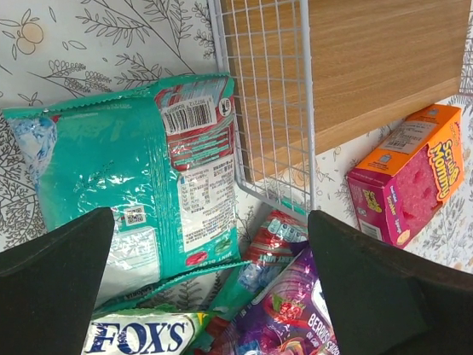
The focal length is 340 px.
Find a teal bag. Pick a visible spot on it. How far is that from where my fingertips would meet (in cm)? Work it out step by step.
Where the fingertips would meet: pixel (209, 217), depth ≈ 14.9 cm
Teal bag: pixel (117, 183), depth ≈ 19.1 cm
Forward = object depth - fingertip depth = 19.1 - 14.9 = 4.2 cm
Right of the fingertips ≈ -5.3 cm
Down from the fingertips ≈ -1.5 cm
Total distance = √(forward² + right² + down²) = √(4.2² + (-5.3)² + (-1.5)²) = 6.9 cm
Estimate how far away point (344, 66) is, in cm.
27.0
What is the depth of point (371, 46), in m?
0.28
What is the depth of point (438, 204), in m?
0.37
